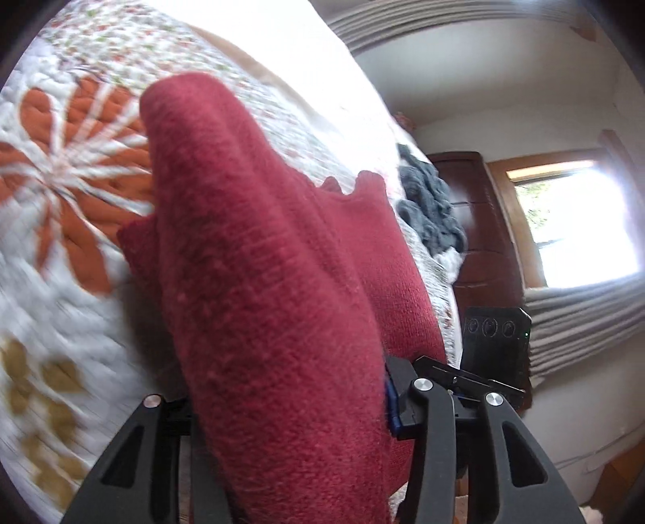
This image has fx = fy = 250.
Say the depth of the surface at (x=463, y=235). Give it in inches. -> 46 in or so.
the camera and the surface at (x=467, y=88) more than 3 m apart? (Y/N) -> N
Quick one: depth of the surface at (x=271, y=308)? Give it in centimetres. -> It's about 6 cm away.
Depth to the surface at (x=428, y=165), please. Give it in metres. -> I'd estimate 0.97 m.
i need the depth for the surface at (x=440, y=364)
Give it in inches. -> It's roughly 6 in from the lens.
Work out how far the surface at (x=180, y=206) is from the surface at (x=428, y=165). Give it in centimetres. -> 115 cm
